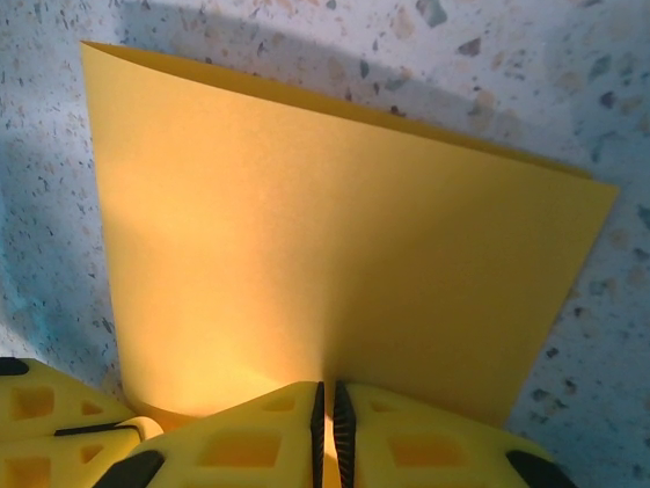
What is the distance between the camera and the paper at pixel (336,244), in millimetres? Roughly is fine. Just the number.
78

What is the distance between the camera and the spot at pixel (356,70), in millimetres? Roughly is fine. Just the number.
71

What is the distance between the camera and the spot at pixel (131,172), in millimetres? Roughly is fine. Just the number.
97

What is the distance between the camera and the spot at pixel (525,435), in millimetres? Roughly is fine. Just the number.
74

What is the distance between the camera and the spot at pixel (483,66), in millimetres? Roughly is fine. Just the number.
61

What is the distance between the camera and the spot at pixel (176,378), in millimetres? Roughly is fine. Just the number.
119

